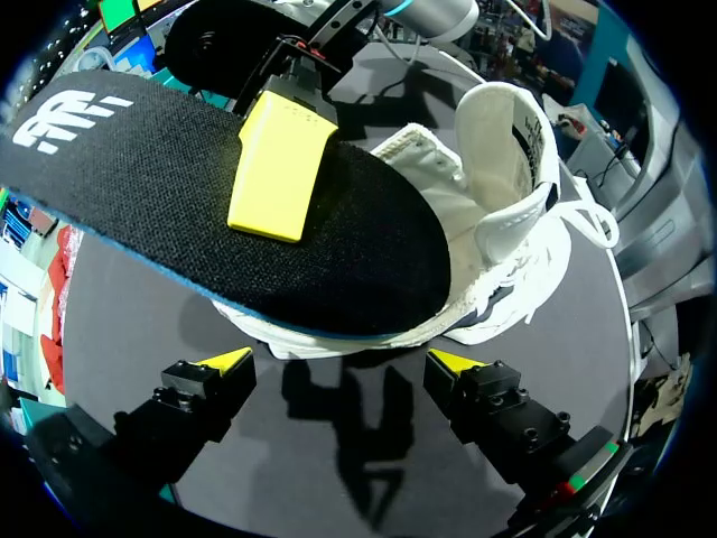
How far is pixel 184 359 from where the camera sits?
17.5 cm

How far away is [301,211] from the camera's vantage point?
0.207 ft

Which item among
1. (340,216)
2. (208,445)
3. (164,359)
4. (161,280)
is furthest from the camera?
(161,280)

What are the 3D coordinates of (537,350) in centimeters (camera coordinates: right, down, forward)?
(17.7, 7.9, 16.1)

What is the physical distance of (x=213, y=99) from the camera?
30.3 centimetres

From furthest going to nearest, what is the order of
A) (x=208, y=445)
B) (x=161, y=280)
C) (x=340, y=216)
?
(x=161, y=280)
(x=208, y=445)
(x=340, y=216)

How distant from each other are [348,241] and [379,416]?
0.146 meters

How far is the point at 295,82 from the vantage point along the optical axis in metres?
0.060

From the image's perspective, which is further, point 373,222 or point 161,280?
point 161,280

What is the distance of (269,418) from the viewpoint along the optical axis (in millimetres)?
155

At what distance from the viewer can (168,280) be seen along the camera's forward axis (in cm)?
20.9

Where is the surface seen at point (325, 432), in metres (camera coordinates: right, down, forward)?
(-0.018, 0.128, 0.151)

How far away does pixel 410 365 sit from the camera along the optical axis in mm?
169

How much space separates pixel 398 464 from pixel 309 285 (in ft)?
0.566

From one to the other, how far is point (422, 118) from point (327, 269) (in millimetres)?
340

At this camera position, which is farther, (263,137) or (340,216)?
(340,216)

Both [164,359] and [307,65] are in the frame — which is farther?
[164,359]

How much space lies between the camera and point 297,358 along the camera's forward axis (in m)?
0.173

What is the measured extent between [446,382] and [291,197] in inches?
3.67

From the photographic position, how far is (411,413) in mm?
153

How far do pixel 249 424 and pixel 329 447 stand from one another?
0.069 metres

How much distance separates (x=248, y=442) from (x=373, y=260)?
18.8 centimetres

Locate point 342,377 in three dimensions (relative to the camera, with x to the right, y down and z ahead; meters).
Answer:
(-0.005, 0.085, 0.168)
